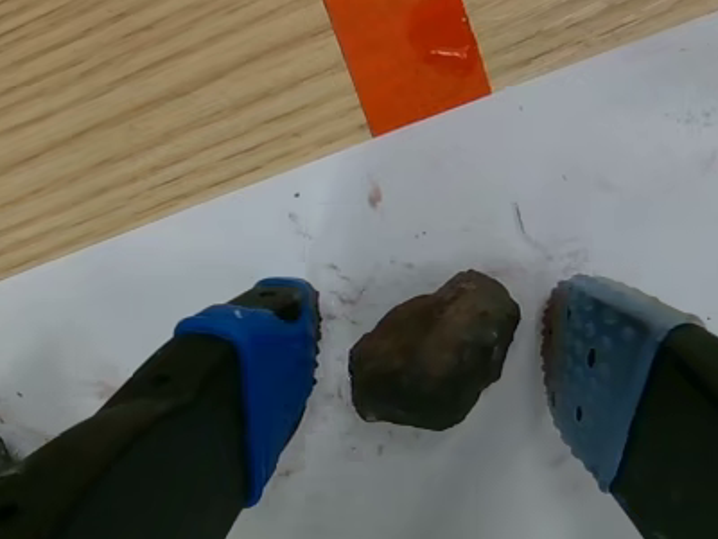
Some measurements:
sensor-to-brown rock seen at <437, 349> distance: 104 mm
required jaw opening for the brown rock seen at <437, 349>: 19 mm
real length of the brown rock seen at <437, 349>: 30 mm
